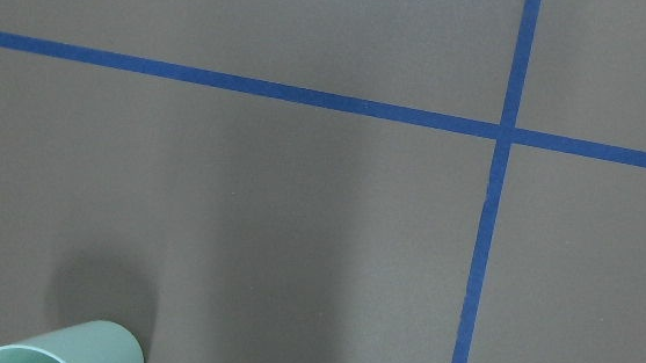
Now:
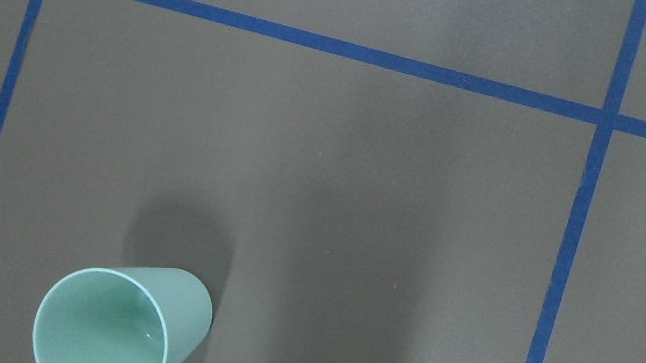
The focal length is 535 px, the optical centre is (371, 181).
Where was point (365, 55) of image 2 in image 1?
[267, 89]
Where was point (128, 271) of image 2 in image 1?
[43, 342]
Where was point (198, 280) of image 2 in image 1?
[125, 328]
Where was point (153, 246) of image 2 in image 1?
[76, 300]
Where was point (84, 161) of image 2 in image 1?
out of view
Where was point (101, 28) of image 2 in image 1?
out of view
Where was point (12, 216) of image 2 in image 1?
out of view
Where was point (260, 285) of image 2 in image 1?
[188, 327]
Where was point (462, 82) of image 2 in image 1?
[364, 109]
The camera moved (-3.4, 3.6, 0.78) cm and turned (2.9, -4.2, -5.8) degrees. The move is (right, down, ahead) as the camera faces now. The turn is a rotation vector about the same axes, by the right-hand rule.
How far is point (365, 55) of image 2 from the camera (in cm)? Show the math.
Same point in image 1: (267, 89)
Lens distortion: small
Without the rotation = (267, 89) rotated by (-2.9, 4.2, 5.8) degrees = (316, 110)
Shift in y = 110 - 55 = 55 px
Pixels from centre = 110 - 181 = -71 px
Depth = (focal length * move down - pixels from centre * move ahead) / shift = (535 * 3.6 - (-71) * 0.78) / 55 = (1926 - (-55.38)) / 55 = 1981.38 / 55 = 36.0 cm
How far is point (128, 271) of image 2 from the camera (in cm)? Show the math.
Same point in image 1: (43, 342)
Lens distortion: small
Without the rotation = (43, 342) rotated by (-2.9, 4.2, 5.8) degrees = (75, 333)
Shift in y = 333 - 271 = 62 px
Pixels from centre = 333 - 181 = 152 px
Depth = (focal length * move down - pixels from centre * move ahead) / shift = (535 * 3.6 - 152 * 0.78) / 62 = (1926 - 118.56) / 62 = 1807.44 / 62 = 29.2 cm
